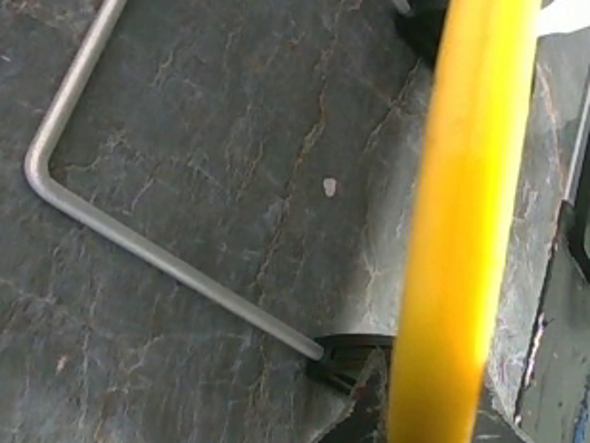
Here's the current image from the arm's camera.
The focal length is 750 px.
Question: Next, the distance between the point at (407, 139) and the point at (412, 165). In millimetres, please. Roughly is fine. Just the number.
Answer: 11

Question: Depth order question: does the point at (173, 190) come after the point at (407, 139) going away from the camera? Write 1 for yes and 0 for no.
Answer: 0

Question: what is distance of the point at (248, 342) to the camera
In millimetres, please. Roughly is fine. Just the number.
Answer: 225

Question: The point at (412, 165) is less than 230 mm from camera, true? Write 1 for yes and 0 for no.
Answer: 0

